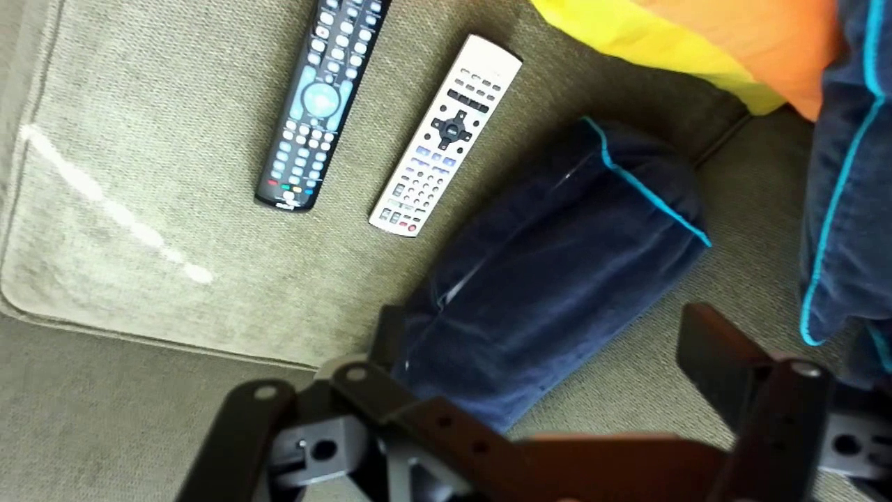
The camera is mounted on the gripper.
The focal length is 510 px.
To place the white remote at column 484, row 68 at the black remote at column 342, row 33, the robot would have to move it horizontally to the left in the image.
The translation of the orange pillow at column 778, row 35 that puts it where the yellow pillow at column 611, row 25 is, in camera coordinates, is 5.3 cm to the left, 5.6 cm up and 11.3 cm forward.
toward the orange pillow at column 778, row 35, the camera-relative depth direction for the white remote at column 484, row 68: closer
